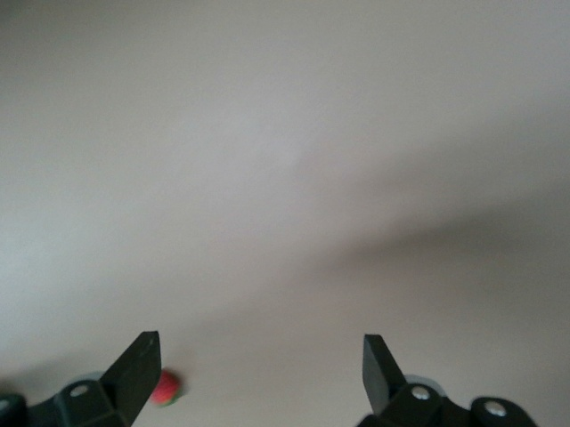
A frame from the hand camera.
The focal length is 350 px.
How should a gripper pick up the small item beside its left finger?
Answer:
Gently, with a light squeeze
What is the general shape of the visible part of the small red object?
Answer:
Rounded
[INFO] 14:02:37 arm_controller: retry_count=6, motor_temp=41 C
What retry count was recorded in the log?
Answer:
The log recorded a retry count of 6.
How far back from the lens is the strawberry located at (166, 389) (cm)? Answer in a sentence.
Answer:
It's about 40 centimetres away.
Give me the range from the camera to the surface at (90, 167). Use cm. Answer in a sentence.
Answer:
The camera is 37 centimetres from the surface at (90, 167).
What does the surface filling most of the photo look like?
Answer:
It is a plain, pale grey surface with soft, blurry shadows across it.
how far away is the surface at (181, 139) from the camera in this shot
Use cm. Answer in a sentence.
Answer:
I'd say 34 centimetres.
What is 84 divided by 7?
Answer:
12
